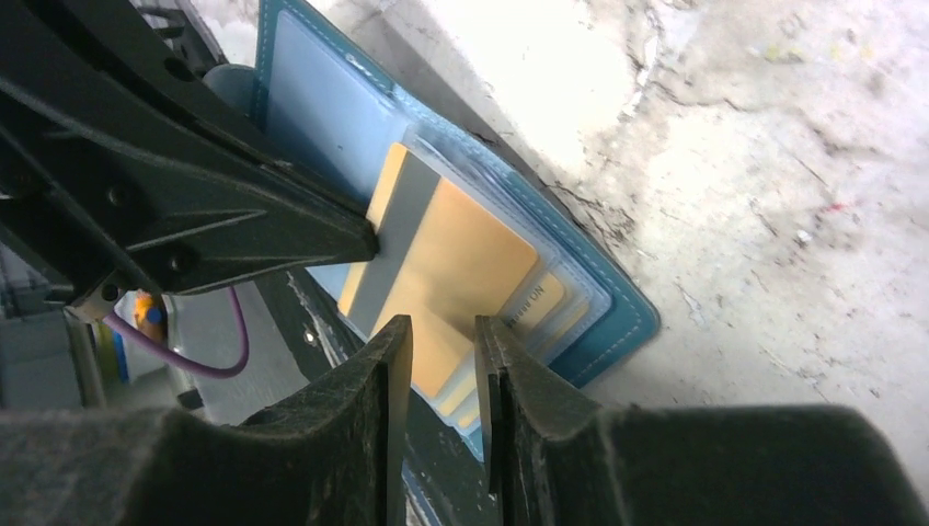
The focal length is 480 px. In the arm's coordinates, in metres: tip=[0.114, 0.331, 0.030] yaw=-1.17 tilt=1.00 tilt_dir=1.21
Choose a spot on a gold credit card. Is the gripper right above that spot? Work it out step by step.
Gold credit card: at (446, 273)
Spot straight below the gripper: (459, 320)
Offset right in the picture ≈ -0.002 m
Offset up in the picture ≈ 0.016 m
Picture right, in the arm's axes = (cos(yaw), sin(yaw)) = (cos(-1.17), sin(-1.17)) = (0.390, -0.921)
Picture up, in the arm's axes = (-sin(yaw), cos(yaw)) = (0.921, 0.390)
Move = offset right · picture right + offset up · picture up = -0.002 · (0.390, -0.921) + 0.016 · (0.921, 0.390) = (0.014, 0.008) m
Goal = tip + move = (0.114, 0.331) + (0.014, 0.008) = (0.128, 0.339) m
Distance to move = √(0.014² + 0.008²) = 0.016 m
Lined up (within 0.02 m)? 0.016 < 0.02, so yes
